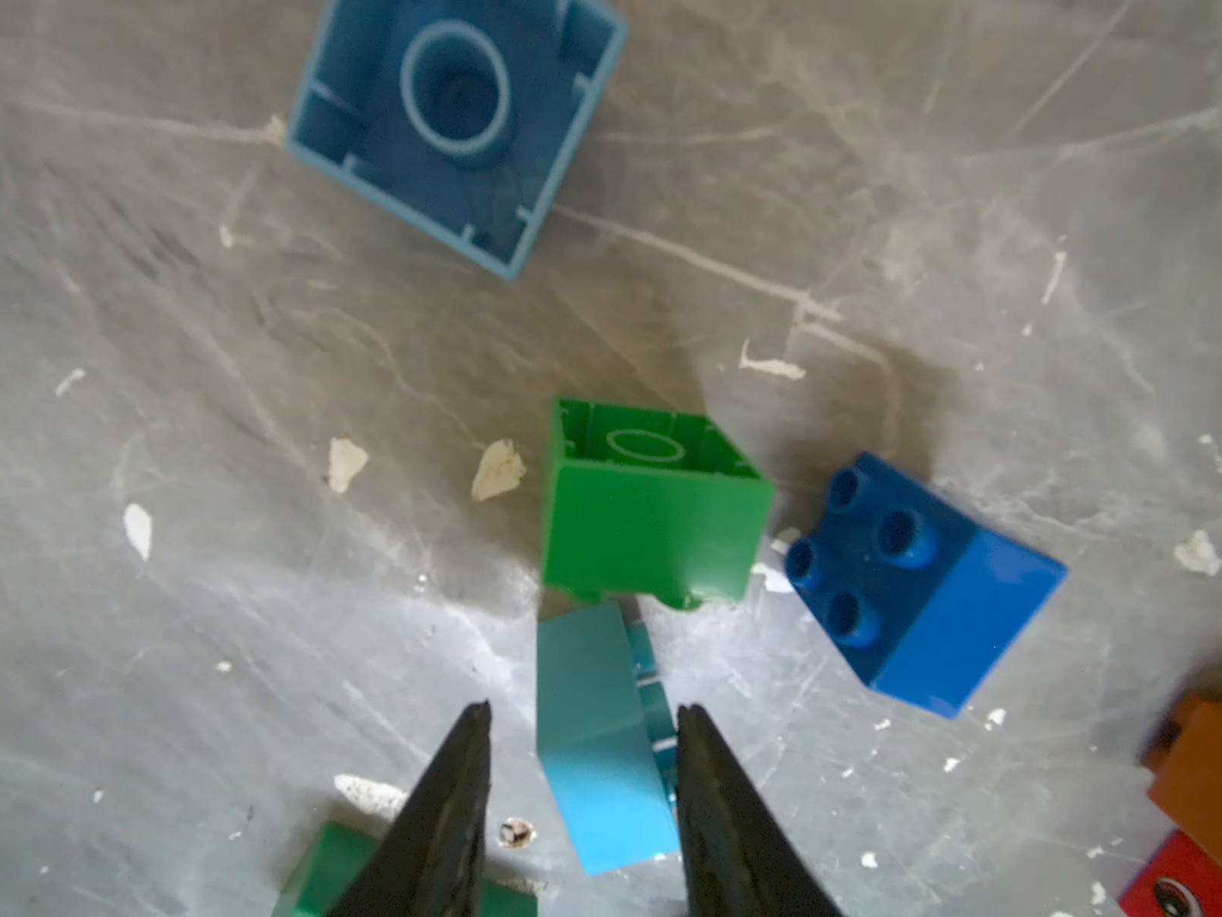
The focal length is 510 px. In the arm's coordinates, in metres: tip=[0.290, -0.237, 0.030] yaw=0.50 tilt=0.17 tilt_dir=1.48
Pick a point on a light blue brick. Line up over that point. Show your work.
Light blue brick: at (601, 746)
Spot straight below the gripper: (576, 734)
Error right in the picture: about 0.004 m
Error up in the picture: about 0.005 m, after correcting for the viewing angle (in raw pixels, the point is below the landing spot)
Picture right, in the arm's axes = (cos(yaw), sin(yaw)) = (cos(0.50), sin(0.50)) = (0.878, 0.479)
Picture up, in the arm's axes = (-sin(yaw), cos(yaw)) = (-0.479, 0.878)
Move = error right * picture right + error up * picture up = 0.004 * (0.878, 0.479) + 0.005 * (-0.479, 0.878) = (0.001, 0.006) m
Goal = tip + move = (0.290, -0.237) + (0.001, 0.006) = (0.291, -0.231) m
Distance to move = sqrt(0.001^2 + 0.006^2) = 0.006 m
Lined up before moving (within 0.02 m)? 0.006 < 0.02, so yes
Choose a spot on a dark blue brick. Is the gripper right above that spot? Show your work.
Dark blue brick: at (918, 578)
Spot straight below the gripper: (576, 734)
Error right in the picture: about 0.056 m
Error up in the picture: about 0.031 m
Picture right, in the arm's axes = (cos(yaw), sin(yaw)) = (cos(0.50), sin(0.50)) = (0.878, 0.479)
Picture up, in the arm's axes = (-sin(yaw), cos(yaw)) = (-0.479, 0.878)
Move = error right * picture right + error up * picture up = 0.056 * (0.878, 0.479) + 0.031 * (-0.479, 0.878) = (0.034, 0.054) m
Goal = tip + move = (0.290, -0.237) + (0.034, 0.054) = (0.324, -0.183) m
Distance to move = sqrt(0.034^2 + 0.054^2) = 0.064 m
Lined up (within 0.02 m)? 0.064 >= 0.02, so no
